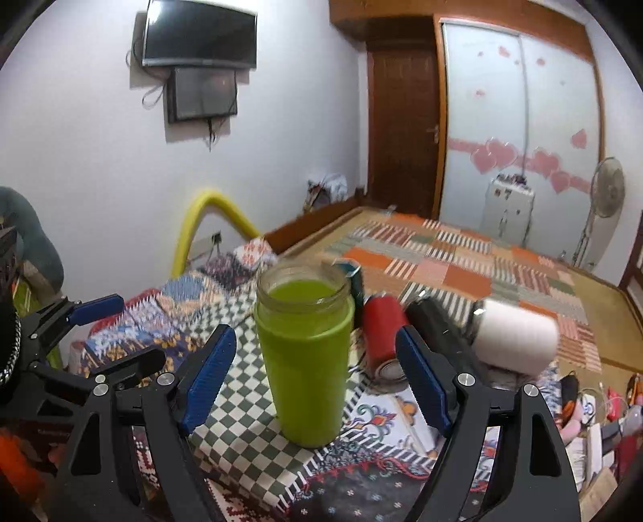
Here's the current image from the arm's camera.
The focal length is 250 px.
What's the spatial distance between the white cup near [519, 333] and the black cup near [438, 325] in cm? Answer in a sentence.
The real-world distance between the white cup near [519, 333] and the black cup near [438, 325] is approximately 11.0 cm.
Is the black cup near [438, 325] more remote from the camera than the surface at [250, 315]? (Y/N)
N
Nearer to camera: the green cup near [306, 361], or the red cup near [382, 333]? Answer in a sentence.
Measured from the camera, the closer of the green cup near [306, 361] and the red cup near [382, 333] is the green cup.
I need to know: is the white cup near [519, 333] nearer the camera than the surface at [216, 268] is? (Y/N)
Y
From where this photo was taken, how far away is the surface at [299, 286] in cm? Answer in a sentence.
The distance from the camera to the surface at [299, 286] comes out to 13.9 cm.
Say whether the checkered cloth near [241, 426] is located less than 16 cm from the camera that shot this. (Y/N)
N
